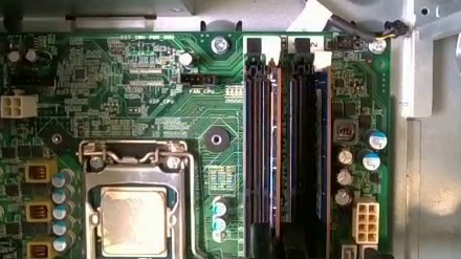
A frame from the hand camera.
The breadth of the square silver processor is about 3.0 centimetres.
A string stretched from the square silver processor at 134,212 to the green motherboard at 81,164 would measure 3.4 centimetres.
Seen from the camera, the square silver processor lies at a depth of 19.0 centimetres.
